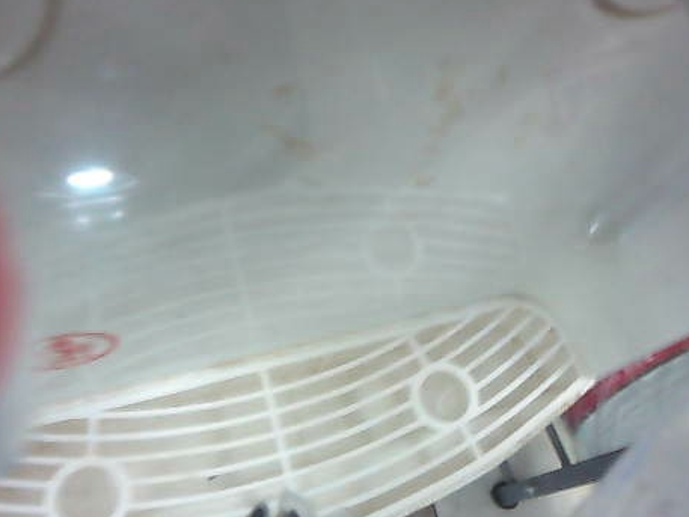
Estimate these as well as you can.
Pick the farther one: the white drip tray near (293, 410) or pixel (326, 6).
white drip tray near (293, 410)
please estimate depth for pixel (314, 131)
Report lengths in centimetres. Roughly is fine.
12
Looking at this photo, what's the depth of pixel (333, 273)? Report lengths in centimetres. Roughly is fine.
18
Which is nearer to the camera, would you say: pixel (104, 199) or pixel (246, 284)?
pixel (104, 199)
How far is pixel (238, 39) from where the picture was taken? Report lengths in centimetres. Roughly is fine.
9
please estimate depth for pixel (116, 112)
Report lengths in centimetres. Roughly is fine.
10
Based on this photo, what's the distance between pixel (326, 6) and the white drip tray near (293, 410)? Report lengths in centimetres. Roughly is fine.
17
